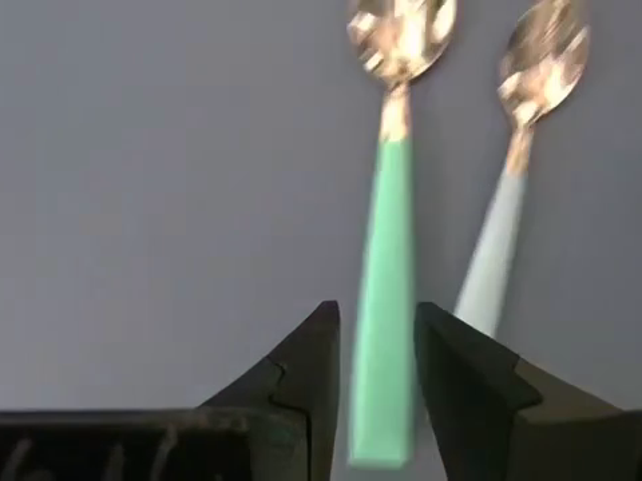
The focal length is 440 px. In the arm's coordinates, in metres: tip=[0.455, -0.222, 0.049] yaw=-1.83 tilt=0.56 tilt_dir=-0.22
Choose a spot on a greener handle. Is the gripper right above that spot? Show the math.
Greener handle: at (384, 267)
Going straight down, the gripper lands at: (373, 324)
Error right in the picture ≈ 0.004 m
Error up in the picture ≈ 0.020 m
Picture right, in the arm's axes = (cos(yaw), sin(yaw)) = (cos(-1.83), sin(-1.83)) = (-0.256, -0.967)
Picture up, in the arm's axes = (-sin(yaw), cos(yaw)) = (0.967, -0.256)
Move = error right × picture right + error up × picture up = 0.004 × (-0.256, -0.967) + 0.020 × (0.967, -0.256) = (0.018, -0.009) m
Target = tip + move = (0.455, -0.222) + (0.018, -0.009) = (0.473, -0.231) m
Length of the move = √(0.018² + (-0.009)²) = 0.02012 m
Lined up (within 0.02 m)? 0.02012 ≥ 0.02, so no
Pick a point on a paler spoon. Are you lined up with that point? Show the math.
Paler spoon: at (491, 254)
Going straight down, the gripper lands at: (373, 324)
Error right in the picture ≈ 0.042 m
Error up in the picture ≈ 0.025 m
Picture right, in the arm's axes = (cos(yaw), sin(yaw)) = (cos(-1.83), sin(-1.83)) = (-0.256, -0.967)
Picture up, in the arm's axes = (-sin(yaw), cos(yaw)) = (0.967, -0.256)
Move = error right × picture right + error up × picture up = 0.042 × (-0.256, -0.967) + 0.025 × (0.967, -0.256) = (0.013, -0.047) m
Target = tip + move = (0.455, -0.222) + (0.013, -0.047) = (0.468, -0.269) m
Length of the move = √(0.013² + (-0.047)²) = 0.049 m
Lined up (within 0.02 m)? 0.049 ≥ 0.02, so no
